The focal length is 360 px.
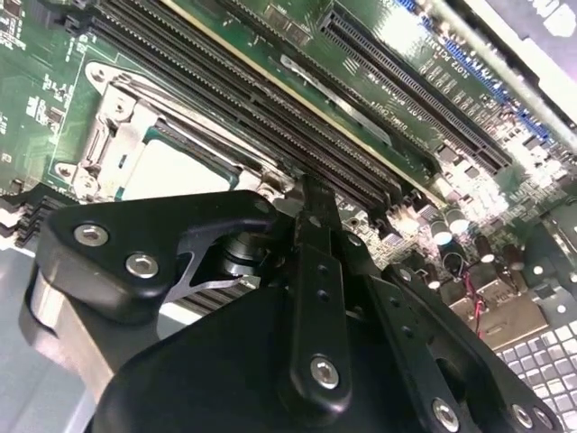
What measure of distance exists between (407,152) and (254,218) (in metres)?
0.074

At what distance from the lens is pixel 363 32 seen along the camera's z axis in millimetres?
115

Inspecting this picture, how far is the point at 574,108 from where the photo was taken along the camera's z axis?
2.40 inches

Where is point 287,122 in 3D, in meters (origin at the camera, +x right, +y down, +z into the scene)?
(0.000, -0.037, 0.143)

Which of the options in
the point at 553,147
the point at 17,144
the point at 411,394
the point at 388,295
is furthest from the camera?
the point at 17,144

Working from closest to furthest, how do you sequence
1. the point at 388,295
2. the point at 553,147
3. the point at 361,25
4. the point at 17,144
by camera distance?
the point at 388,295 → the point at 361,25 → the point at 553,147 → the point at 17,144

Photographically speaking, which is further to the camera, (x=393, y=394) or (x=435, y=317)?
(x=435, y=317)

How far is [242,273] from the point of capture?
0.111m

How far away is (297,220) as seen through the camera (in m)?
0.122

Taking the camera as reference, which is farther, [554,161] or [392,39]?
[554,161]

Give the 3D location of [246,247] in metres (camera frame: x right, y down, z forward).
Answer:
(-0.013, 0.010, 0.111)

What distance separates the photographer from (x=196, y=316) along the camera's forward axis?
23.6 cm

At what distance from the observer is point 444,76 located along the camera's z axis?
129 millimetres

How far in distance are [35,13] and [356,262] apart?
0.414 ft

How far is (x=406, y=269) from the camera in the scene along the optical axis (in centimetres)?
12.1

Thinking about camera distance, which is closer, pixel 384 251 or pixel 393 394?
pixel 393 394

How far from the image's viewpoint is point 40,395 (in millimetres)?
166

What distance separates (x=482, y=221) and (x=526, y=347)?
61 millimetres

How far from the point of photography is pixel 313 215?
12.9 centimetres

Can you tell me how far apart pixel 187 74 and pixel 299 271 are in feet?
0.299

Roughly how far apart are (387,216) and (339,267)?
69 mm

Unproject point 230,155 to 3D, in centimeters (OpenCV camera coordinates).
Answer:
(-2.5, -2.6, 15.5)

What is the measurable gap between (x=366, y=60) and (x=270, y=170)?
6.1 cm
